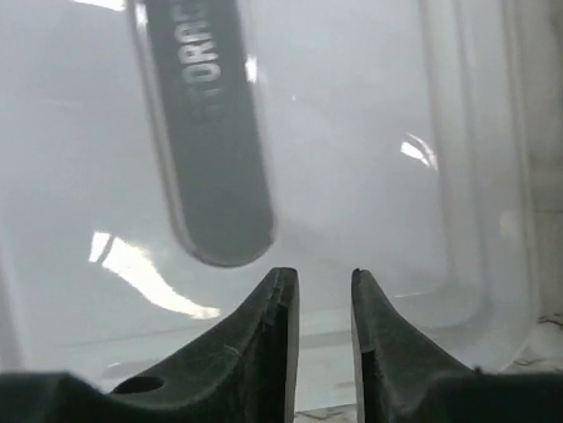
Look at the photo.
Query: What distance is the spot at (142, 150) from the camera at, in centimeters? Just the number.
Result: 20.6
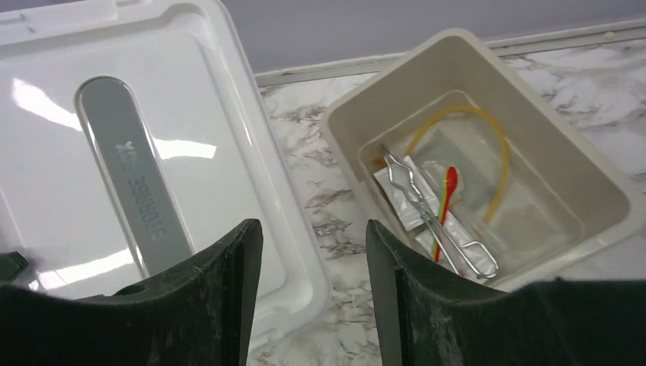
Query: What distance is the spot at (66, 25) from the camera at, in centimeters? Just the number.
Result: 23.1
